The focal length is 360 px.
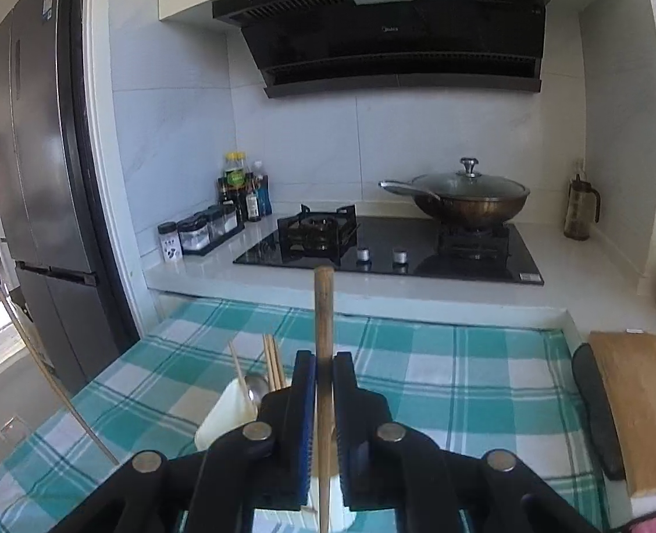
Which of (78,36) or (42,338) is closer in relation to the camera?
(78,36)

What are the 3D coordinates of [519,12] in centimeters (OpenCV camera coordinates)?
(50.0, -65.7, 65.3)

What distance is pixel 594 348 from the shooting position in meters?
0.436

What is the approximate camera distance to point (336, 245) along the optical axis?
0.934 meters

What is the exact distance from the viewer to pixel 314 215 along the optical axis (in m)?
1.067

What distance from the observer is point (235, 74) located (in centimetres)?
116.6

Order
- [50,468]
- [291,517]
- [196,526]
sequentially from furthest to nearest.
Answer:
[50,468]
[291,517]
[196,526]

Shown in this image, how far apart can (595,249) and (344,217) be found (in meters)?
0.748

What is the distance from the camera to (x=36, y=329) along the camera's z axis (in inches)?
54.21

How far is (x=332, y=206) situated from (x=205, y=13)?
2.579 feet

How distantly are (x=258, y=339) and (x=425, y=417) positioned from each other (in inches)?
13.97

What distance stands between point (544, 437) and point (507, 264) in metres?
0.460

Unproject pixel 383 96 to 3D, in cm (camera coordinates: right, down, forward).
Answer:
(18.2, -55.2, 105.9)

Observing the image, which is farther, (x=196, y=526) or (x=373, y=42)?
(x=373, y=42)

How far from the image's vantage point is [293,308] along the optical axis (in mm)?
765

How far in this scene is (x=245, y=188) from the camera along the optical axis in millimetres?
1204

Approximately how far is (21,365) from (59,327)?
4.493ft

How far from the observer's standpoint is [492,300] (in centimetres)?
63.4

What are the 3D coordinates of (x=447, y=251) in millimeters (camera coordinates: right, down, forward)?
(292, -37, 839)

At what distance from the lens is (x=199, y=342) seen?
67.6cm

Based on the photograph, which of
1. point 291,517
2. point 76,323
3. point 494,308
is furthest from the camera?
point 76,323

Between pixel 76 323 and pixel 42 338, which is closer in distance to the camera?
pixel 76 323

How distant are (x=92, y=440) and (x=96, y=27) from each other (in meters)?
0.899
